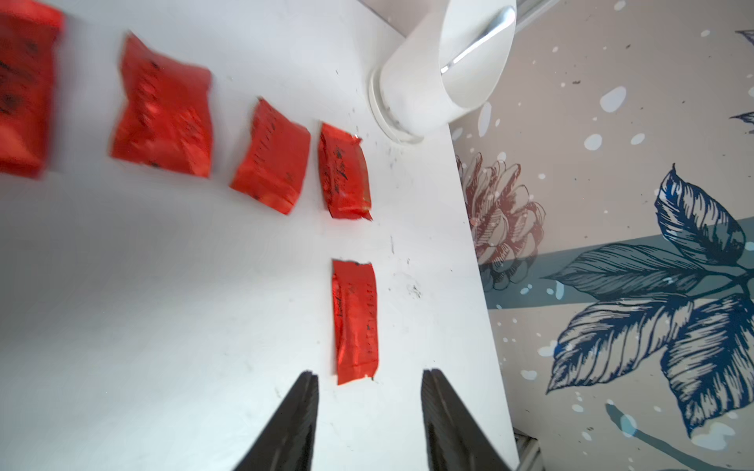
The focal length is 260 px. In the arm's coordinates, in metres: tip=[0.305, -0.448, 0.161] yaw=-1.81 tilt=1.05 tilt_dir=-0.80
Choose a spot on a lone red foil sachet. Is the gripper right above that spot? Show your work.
Lone red foil sachet: at (354, 322)
Where the gripper would land: (238, 357)
Error right in the picture ≈ 0.097 m
Error up in the picture ≈ 0.025 m
Picture right, in the arm's axes = (cos(yaw), sin(yaw)) = (cos(-1.81), sin(-1.81)) = (-0.237, -0.972)
Picture up, in the arm's axes = (-sin(yaw), cos(yaw)) = (0.972, -0.237)
Move = error right × picture right + error up × picture up = 0.097 × (-0.237, -0.972) + 0.025 × (0.972, -0.237) = (0.001, -0.100) m
Target = tip + move = (0.305, -0.448) + (0.001, -0.100) = (0.306, -0.548) m
Length of the move = √(0.001² + (-0.100)²) = 0.100 m
Lined up (within 0.02 m)? 0.100 ≥ 0.02, so no
